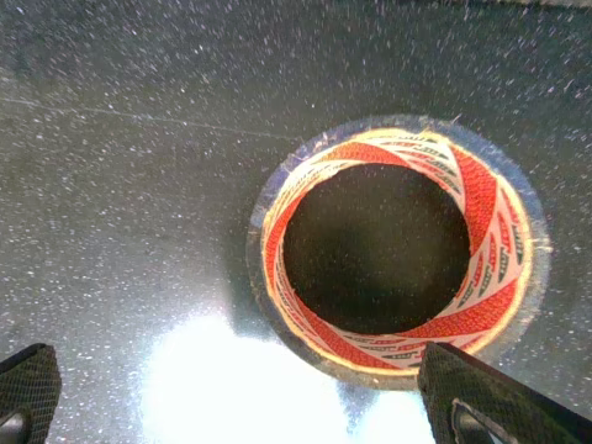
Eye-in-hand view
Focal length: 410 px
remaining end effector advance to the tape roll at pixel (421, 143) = 5.9 cm
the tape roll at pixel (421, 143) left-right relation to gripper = right
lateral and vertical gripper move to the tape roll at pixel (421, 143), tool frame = 5.9 cm to the right / 3.4 cm up
